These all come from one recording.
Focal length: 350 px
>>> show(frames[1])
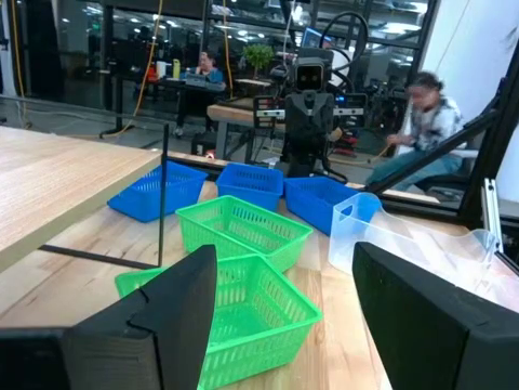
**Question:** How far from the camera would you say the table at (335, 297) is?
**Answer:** 42.9 centimetres

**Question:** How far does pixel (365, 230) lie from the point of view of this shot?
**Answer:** 48.1 centimetres

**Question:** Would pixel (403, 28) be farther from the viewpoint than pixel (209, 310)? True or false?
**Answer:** true

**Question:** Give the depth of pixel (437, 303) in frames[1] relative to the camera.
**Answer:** 6.7 centimetres

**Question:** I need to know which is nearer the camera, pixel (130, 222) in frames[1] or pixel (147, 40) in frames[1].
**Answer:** pixel (130, 222) in frames[1]

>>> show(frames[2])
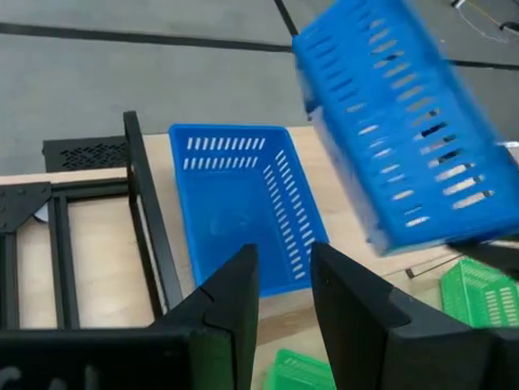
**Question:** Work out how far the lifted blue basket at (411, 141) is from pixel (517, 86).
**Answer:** 395.4 centimetres

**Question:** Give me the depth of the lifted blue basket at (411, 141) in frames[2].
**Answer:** 21.4 centimetres

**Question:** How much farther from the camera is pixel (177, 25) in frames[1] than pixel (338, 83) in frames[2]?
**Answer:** 387.8 centimetres

